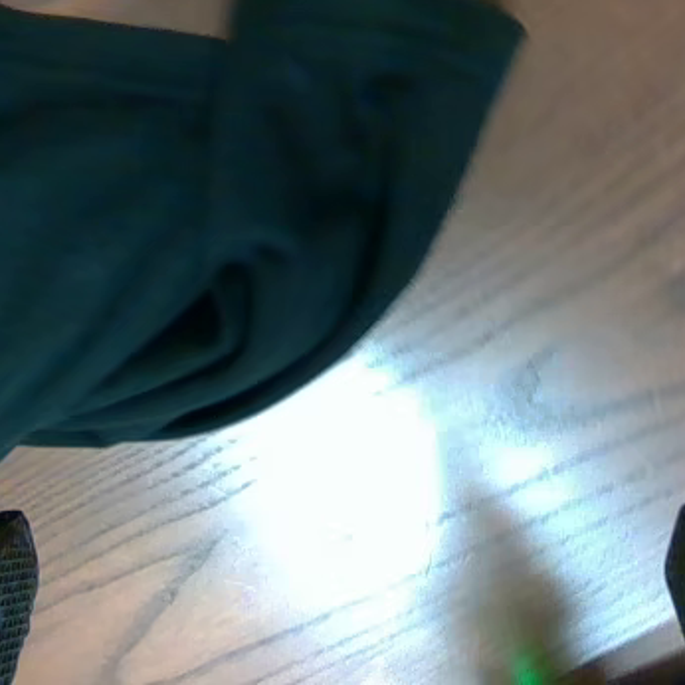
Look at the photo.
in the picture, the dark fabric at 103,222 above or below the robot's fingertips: Above
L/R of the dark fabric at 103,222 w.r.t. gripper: Left
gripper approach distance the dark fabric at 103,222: 14 cm
